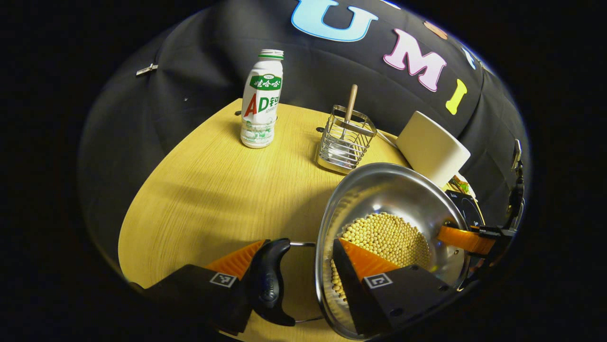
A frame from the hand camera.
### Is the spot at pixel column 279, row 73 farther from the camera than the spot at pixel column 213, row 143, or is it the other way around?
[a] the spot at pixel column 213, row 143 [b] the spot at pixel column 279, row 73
[a] the spot at pixel column 213, row 143

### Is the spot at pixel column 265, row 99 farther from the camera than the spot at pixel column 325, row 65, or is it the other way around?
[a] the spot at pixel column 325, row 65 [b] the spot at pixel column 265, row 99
[a] the spot at pixel column 325, row 65

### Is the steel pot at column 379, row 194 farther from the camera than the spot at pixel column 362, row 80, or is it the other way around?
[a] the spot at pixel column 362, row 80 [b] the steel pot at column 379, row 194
[a] the spot at pixel column 362, row 80

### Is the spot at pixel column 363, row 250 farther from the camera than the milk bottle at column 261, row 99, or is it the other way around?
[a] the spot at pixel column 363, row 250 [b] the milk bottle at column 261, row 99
[b] the milk bottle at column 261, row 99

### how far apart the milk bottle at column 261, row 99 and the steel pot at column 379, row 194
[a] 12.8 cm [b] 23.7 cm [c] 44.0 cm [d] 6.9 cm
[b] 23.7 cm

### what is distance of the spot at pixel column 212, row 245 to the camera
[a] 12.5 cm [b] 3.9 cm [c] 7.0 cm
[a] 12.5 cm

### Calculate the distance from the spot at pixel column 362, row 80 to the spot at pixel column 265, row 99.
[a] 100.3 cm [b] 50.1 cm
[b] 50.1 cm

